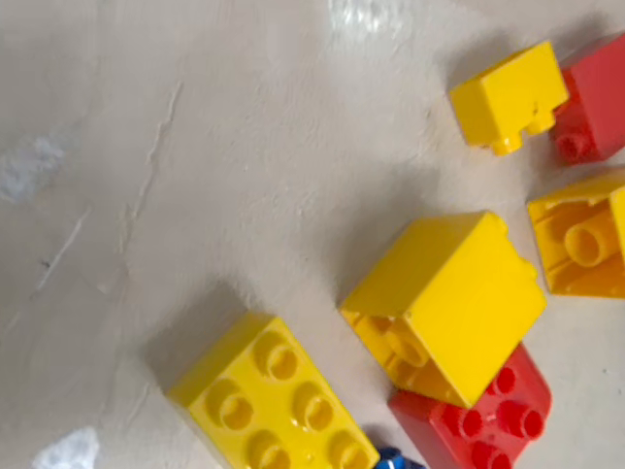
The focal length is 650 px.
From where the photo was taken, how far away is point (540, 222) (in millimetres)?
232

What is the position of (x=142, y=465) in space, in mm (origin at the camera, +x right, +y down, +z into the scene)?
(-45, 56, 165)

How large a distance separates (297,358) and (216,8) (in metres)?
0.09

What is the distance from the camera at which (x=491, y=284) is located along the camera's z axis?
0.18 meters

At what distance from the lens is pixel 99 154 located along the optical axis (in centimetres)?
16.2

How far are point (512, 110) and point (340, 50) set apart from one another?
5.6 cm

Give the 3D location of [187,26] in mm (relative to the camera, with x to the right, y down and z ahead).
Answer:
(-35, -52, 174)

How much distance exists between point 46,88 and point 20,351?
0.06 m

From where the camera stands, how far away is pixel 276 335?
6.47 inches

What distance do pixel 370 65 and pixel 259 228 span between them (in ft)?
0.20

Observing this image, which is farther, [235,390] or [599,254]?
[599,254]

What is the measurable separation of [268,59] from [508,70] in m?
0.07

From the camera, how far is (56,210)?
0.16 metres

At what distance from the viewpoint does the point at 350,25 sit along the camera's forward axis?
0.20 metres

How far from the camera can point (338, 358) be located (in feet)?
0.64

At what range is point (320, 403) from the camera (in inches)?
6.69

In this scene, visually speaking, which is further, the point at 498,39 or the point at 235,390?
the point at 498,39

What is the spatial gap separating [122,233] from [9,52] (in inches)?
1.94

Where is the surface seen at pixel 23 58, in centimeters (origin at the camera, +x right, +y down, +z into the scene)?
(-7.1, -4.0, 15.3)

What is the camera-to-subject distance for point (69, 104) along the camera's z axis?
158 mm
